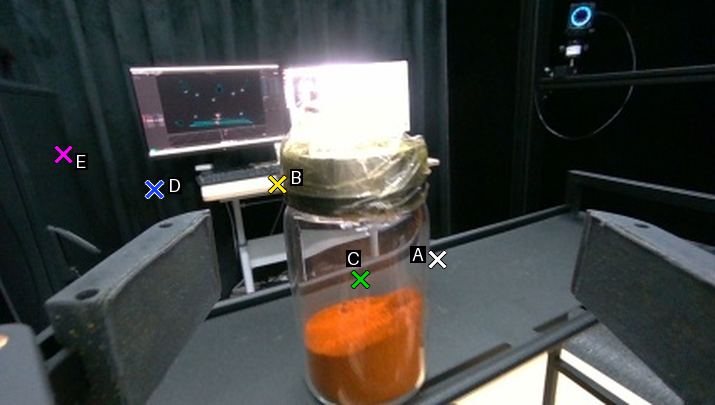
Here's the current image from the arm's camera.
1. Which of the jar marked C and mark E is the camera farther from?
mark E
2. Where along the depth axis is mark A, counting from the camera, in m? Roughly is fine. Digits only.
0.27
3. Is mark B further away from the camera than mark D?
no
